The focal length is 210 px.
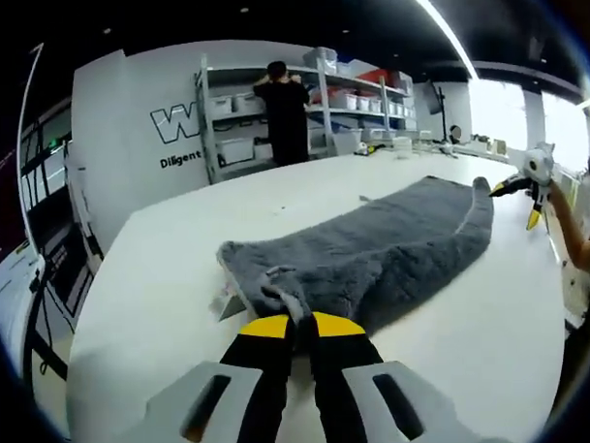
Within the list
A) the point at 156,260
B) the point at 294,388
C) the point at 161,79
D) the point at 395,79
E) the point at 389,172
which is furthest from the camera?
the point at 395,79

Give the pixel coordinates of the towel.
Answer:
(393,249)

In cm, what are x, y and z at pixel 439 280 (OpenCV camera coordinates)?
(16.5, 6.7, 18.5)

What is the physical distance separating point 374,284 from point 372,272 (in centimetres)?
1.2

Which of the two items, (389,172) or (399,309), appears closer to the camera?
(399,309)

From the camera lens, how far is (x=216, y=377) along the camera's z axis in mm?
58

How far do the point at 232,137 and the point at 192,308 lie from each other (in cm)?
264.5

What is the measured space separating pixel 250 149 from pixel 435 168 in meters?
2.011

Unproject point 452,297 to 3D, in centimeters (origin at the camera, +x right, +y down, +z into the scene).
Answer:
(17.3, 8.2, 16.4)

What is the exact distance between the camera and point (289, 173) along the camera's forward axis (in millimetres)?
925

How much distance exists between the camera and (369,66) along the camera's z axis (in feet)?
11.197

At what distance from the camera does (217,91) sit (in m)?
2.129

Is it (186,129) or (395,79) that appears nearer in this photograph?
(186,129)

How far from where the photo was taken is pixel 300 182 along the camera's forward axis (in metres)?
0.711

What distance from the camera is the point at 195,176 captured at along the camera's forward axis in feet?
7.588

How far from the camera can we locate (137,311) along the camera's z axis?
0.643 feet

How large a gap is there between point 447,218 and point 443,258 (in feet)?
0.563

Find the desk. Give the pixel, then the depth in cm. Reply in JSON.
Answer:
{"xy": [179, 273], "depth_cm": 27.6}

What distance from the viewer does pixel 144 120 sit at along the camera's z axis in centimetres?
172.5
